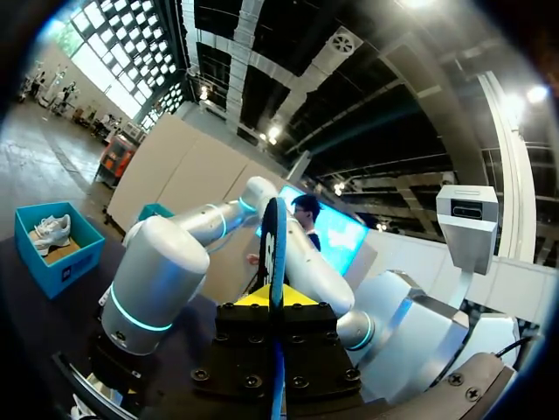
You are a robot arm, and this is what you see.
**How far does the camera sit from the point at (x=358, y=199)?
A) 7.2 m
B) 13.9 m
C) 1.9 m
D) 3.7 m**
A)

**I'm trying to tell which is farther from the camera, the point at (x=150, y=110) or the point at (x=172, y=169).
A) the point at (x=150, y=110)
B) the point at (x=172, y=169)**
A)

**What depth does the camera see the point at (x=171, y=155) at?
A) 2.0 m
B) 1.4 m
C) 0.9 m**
A)

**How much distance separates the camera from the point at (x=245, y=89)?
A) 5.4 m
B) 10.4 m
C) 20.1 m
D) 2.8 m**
A)

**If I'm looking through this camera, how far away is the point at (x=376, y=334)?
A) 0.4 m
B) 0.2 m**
A)

